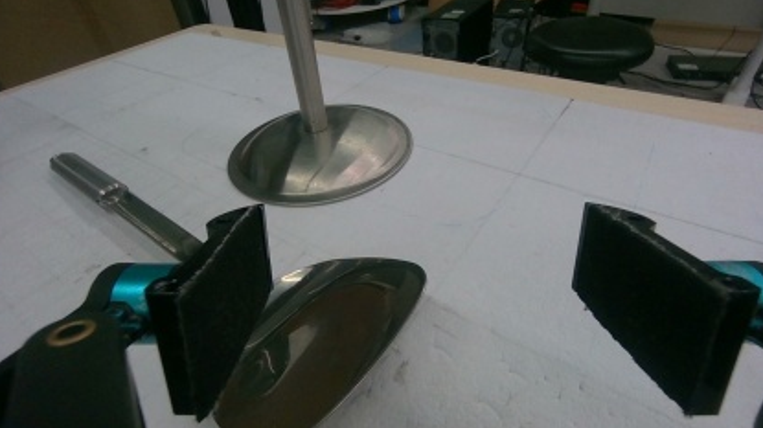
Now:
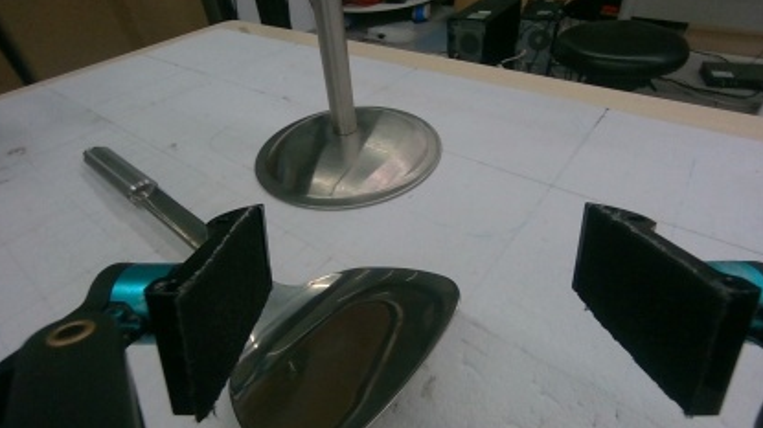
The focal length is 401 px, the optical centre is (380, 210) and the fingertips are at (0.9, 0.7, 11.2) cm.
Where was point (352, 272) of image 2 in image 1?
[323, 265]
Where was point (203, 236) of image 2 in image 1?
[178, 236]
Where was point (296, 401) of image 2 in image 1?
[271, 391]
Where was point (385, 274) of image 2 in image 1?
[354, 265]
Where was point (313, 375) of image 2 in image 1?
[286, 366]
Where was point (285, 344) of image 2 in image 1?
[259, 337]
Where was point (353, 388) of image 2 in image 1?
[324, 376]
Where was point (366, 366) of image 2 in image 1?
[337, 354]
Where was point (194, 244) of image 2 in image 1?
[166, 246]
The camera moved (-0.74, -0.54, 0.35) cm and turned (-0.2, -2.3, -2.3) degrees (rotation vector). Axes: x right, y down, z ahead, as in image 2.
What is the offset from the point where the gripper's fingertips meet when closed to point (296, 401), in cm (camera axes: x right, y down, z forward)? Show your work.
Same point in image 1: (271, 391)
Lens distortion: small
Without the rotation = (271, 391) rotated by (0.2, 2.3, 2.3) degrees = (281, 383)
Shift in y = 383 - 401 = -18 px
Pixels from centre = 383 - 210 = 173 px
Depth = (focal length * move down - pixels from centre * move ahead) / shift = (401 * (-0.54) - 173 * 0.35) / (-18) = (-216.54 - 60.55) / (-18) = -277.09 / (-18) = 15.4 cm
Right of the camera = (x - centre x) * depth / focal length = (296 - 380) * 15.4 / 401 = -3.2 cm
Down from the camera = (y - centre y) * depth / focal length = (401 - 210) * 15.4 / 401 = 7.3 cm
Offset = (right, down, depth) - fingertips = (-3.2, 7.3, 15.4) - (0.9, 0.7, 11.2) = (-4.1, 6.6, 4.2) cm
Between the fingers? no
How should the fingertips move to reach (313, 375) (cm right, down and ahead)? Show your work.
Same point in image 1: (286, 366)
Lens distortion: small
Without the rotation = (286, 366) rotated by (0.2, 2.3, 2.3) degrees = (297, 359)
Shift in x = 297 - 313 = -16 px
Pixels from centre = 297 - 380 = -83 px
Depth = (focal length * move right - pixels from centre * move ahead) / shift = (401 * (-0.74) - (-83) * 0.35) / (-16) = (-296.74 - (-29.05)) / (-16) = -267.69 / (-16) = 16.7 cm
Right of the camera = (x - centre x) * depth / focal length = (313 - 380) * 16.7 / 401 = -2.8 cm
Down from the camera = (y - centre y) * depth / focal length = (375 - 210) * 16.7 / 401 = 6.9 cm
Offset = (right, down, depth) - fingertips = (-2.8, 6.9, 16.7) - (0.9, 0.7, 11.2) = (-3.7, 6.2, 5.5) cm
Between the fingers? no
